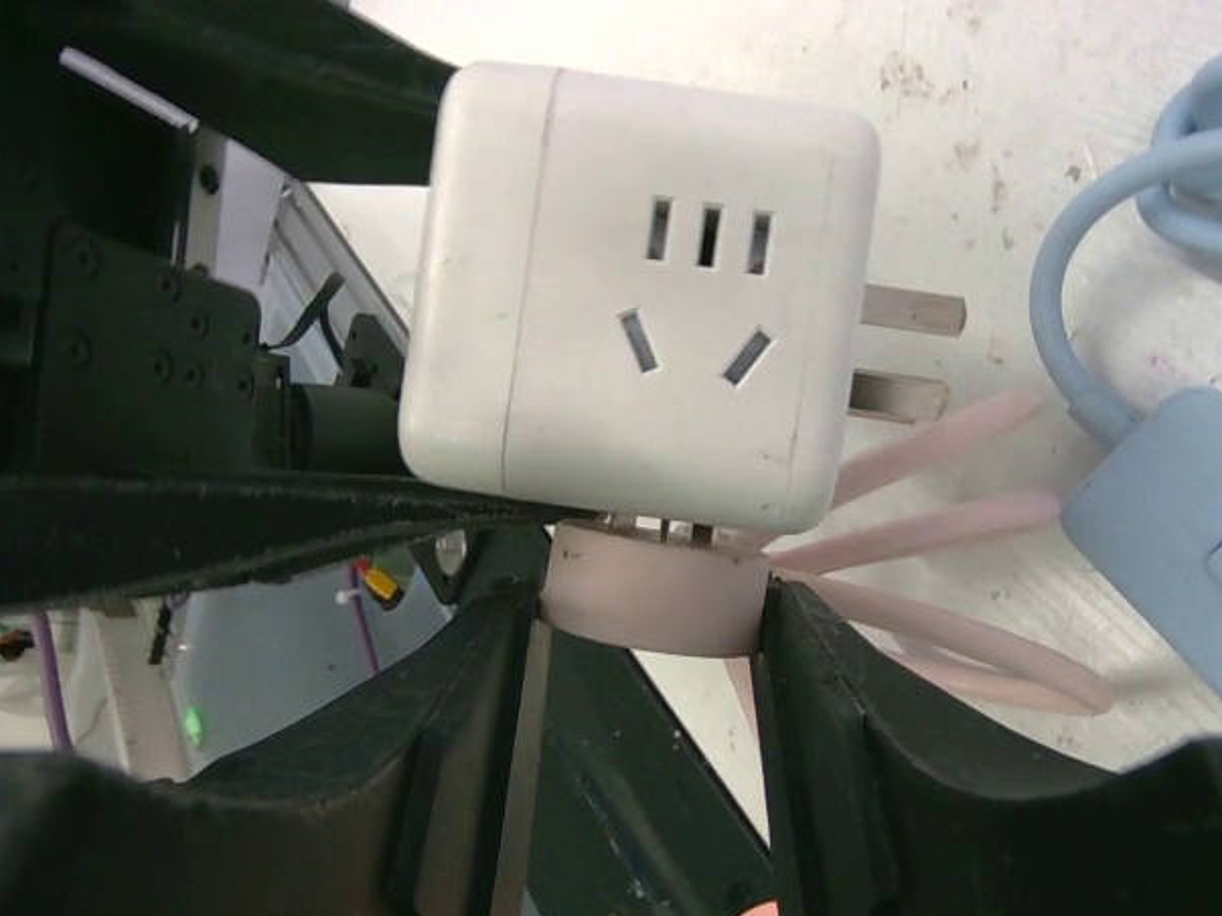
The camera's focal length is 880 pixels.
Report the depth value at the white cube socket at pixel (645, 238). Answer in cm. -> 11.0 centimetres
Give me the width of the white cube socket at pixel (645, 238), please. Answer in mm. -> 55 millimetres
